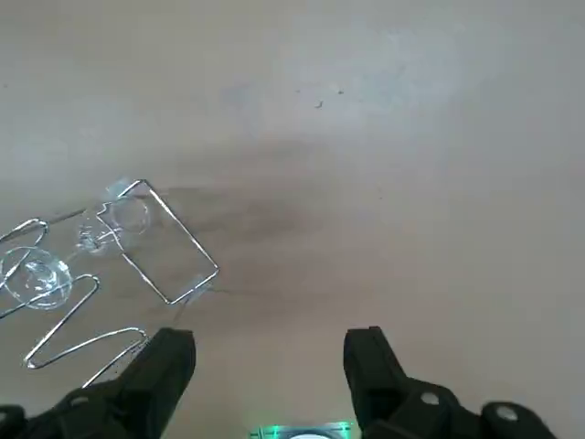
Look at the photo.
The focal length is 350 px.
Q: I'd like to know the distance between the point at 33,188 and the goblet cup holder at pixel 182,230. I need it in centimeters. No need to be exact.
A: 25
Q: please estimate depth for the goblet cup holder at pixel 182,230
I need it in centimeters. No need to be exact.
A: 59
Q: Let me know the depth of the point at 295,129. I need it in centimeters. No need to be exact.
A: 54
